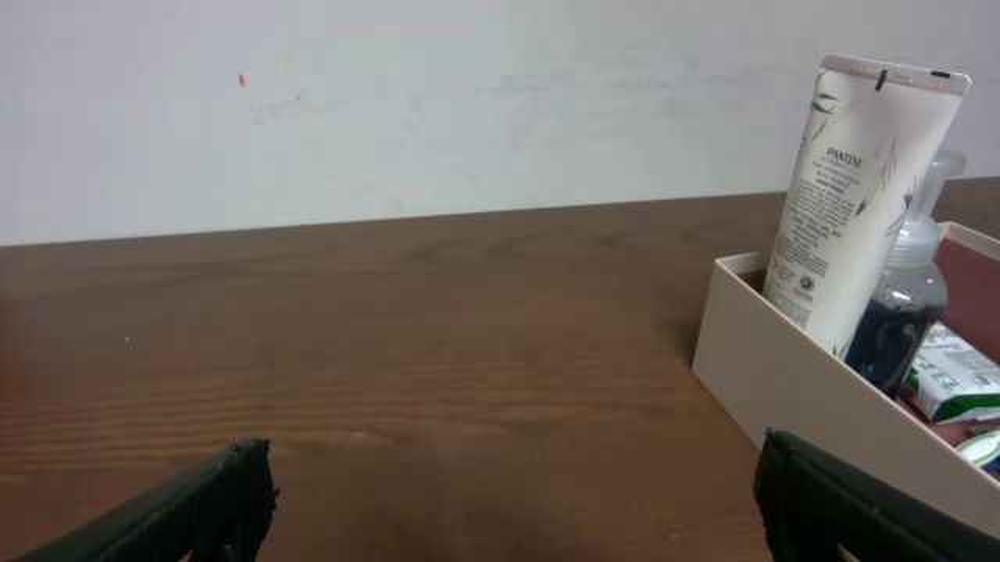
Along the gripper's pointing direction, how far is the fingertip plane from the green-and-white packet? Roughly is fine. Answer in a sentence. The approach-axis offset between the TCP and the green-and-white packet is 7 inches.
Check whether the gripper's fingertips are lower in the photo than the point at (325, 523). No.
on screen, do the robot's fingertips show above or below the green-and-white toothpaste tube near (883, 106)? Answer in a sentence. In the picture, the robot's fingertips are below the green-and-white toothpaste tube near (883, 106).
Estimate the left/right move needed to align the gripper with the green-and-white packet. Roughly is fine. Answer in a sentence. Seen from the wrist camera, the green-and-white packet is offset from the fingertips by 11 inches right.
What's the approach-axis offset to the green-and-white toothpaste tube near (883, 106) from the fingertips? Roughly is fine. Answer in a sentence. The approach depth from the fingertips to the green-and-white toothpaste tube is about 6 inches.
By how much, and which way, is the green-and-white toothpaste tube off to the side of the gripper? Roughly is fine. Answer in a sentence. The side offset from the fingertips to the green-and-white toothpaste tube works out to 7 inches right.
